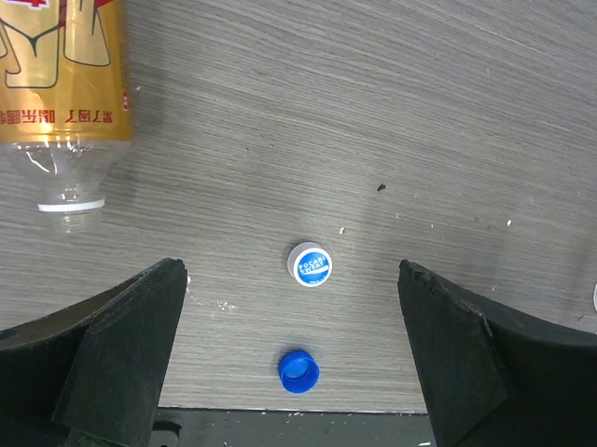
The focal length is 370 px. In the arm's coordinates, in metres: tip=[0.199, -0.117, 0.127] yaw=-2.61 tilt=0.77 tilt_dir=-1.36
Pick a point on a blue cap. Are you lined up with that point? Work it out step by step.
Blue cap: pixel (297, 368)
Going straight down, the gripper lands at: (244, 226)
Gap right in the image ≈ 0.038 m
Gap up in the image ≈ -0.114 m
Image right, in the arm's axes = (cos(yaw), sin(yaw)) = (cos(-2.61), sin(-2.61)) = (-0.862, -0.507)
Image up, in the arm's axes = (-sin(yaw), cos(yaw)) = (0.507, -0.862)
Move = gap right · image right + gap up · image up = 0.038 · (-0.862, -0.507) + (-0.114) · (0.507, -0.862) = (-0.091, 0.079) m
Target = tip + move = (0.199, -0.117) + (-0.091, 0.079) = (0.108, -0.038) m
Length of the move = √((-0.091)² + 0.079²) = 0.121 m
Lined up (within 0.02 m)? 0.121 ≥ 0.02, so no
